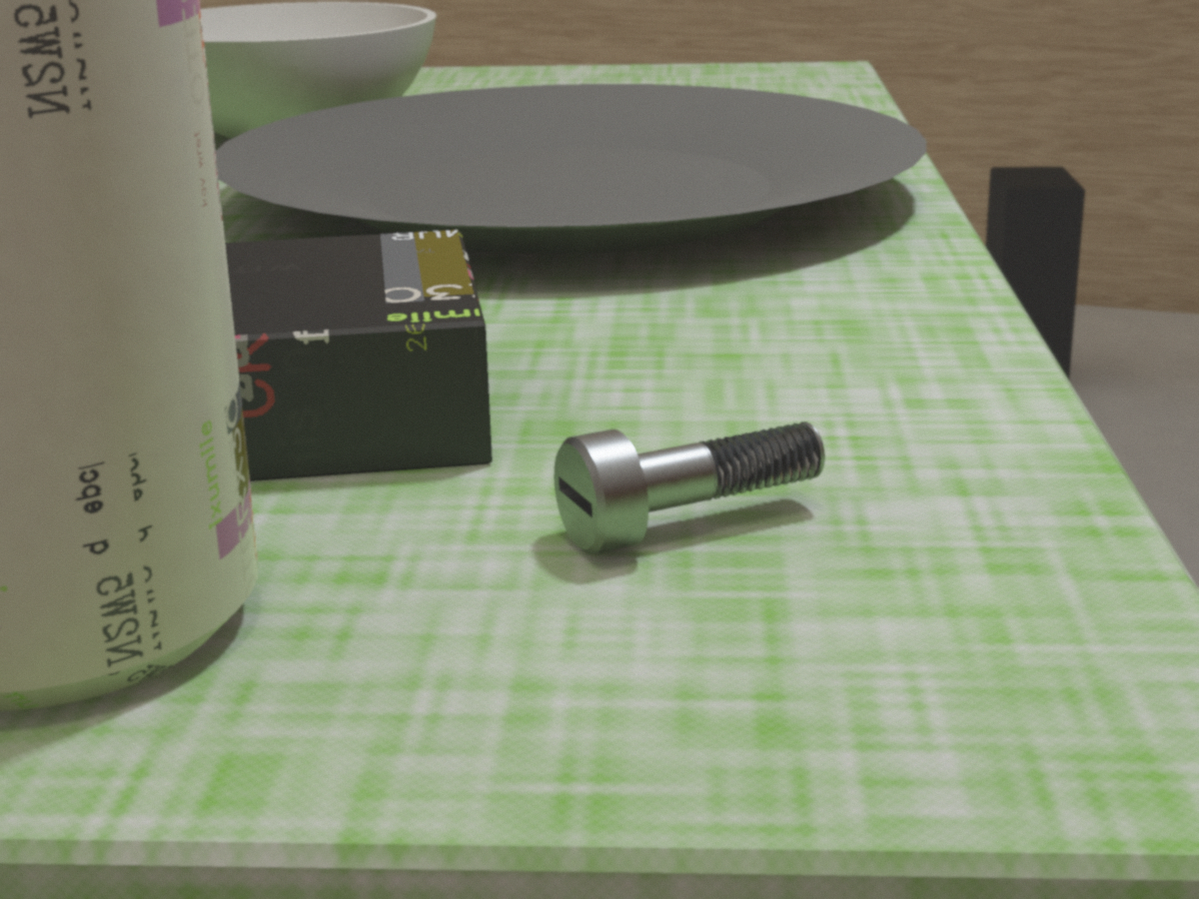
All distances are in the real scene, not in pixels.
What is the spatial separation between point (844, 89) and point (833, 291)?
291 mm

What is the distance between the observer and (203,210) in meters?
0.222

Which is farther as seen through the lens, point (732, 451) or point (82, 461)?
point (732, 451)

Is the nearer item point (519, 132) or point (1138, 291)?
point (519, 132)

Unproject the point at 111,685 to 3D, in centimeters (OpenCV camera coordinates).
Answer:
(-6.6, 3.2, 22.8)

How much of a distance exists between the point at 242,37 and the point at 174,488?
0.457 metres

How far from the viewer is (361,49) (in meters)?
0.563

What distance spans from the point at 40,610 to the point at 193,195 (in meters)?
0.057

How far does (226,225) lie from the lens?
0.482 m

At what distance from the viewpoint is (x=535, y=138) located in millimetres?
559

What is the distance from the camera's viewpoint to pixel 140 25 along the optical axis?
0.205m

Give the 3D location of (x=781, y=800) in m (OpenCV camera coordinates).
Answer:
(0.022, 0.042, 0.203)

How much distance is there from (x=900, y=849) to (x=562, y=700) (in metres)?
0.053

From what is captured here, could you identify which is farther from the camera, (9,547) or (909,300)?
(909,300)

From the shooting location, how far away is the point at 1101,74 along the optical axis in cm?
302.7

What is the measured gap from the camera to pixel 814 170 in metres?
0.492

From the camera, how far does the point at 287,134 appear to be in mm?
526
